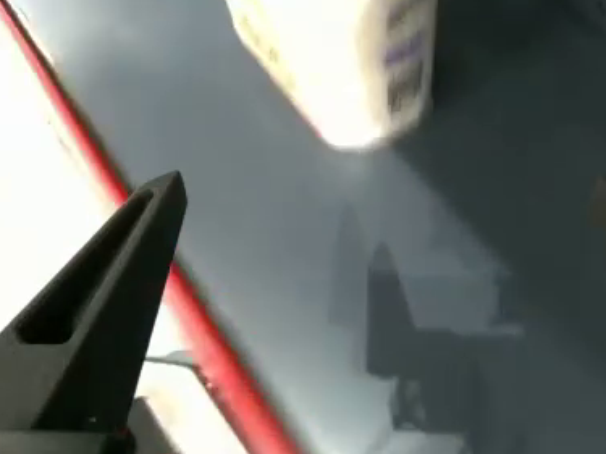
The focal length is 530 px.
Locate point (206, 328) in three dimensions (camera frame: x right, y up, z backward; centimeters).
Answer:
(-5.1, -5.5, -29.5)

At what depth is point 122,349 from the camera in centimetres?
9.5

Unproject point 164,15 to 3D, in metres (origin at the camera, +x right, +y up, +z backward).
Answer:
(-0.098, 0.152, -0.384)

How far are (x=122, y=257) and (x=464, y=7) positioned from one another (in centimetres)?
31.9

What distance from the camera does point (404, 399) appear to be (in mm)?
260

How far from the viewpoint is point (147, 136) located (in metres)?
0.35

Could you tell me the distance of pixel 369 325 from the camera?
27.6 centimetres

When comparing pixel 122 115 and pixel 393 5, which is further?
pixel 122 115

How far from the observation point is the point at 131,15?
1.278ft

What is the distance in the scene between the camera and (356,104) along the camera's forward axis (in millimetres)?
273

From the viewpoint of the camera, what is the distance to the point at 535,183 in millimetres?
286

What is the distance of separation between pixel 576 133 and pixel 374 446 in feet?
0.67

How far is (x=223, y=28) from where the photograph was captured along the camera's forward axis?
0.37 meters

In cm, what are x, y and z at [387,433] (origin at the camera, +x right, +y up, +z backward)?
(4.1, -9.9, -25.6)

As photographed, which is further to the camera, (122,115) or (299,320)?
(122,115)

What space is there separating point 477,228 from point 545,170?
0.05 metres

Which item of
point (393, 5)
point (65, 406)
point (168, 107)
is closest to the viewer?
point (65, 406)

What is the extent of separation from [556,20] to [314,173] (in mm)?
186

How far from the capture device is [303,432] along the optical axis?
0.866 feet

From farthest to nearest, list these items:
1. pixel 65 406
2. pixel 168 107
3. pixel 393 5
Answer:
pixel 168 107
pixel 393 5
pixel 65 406

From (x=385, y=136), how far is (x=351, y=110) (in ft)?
0.13

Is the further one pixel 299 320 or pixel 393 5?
pixel 299 320

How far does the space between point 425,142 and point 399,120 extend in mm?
22
